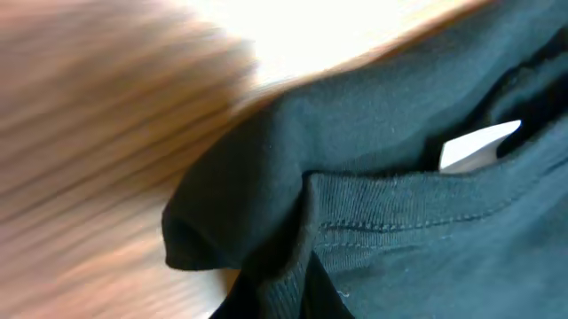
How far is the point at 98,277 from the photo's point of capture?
0.362 feet

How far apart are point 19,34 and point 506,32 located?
0.170m

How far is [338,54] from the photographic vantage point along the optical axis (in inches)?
4.12

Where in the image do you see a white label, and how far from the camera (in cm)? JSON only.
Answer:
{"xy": [479, 145], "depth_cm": 13.3}

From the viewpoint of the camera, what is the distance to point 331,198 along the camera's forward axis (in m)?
0.112

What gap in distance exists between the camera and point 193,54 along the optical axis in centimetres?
9.3

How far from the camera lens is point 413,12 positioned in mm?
107

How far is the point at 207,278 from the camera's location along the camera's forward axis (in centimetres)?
12.3

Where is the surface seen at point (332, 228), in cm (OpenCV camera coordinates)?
(1.9, 2.8, 11.7)

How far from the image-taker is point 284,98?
10.2 cm

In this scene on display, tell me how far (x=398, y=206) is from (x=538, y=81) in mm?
87

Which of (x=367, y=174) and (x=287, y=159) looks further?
(x=367, y=174)

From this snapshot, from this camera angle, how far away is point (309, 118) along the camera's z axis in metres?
0.103

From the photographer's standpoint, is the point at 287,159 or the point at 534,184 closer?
the point at 287,159

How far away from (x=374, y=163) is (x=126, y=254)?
105 millimetres

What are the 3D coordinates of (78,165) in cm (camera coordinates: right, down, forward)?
(-6.9, 0.2, 9.5)

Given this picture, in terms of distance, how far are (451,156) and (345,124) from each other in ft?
0.191

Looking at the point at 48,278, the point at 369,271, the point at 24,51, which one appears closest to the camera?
the point at 24,51
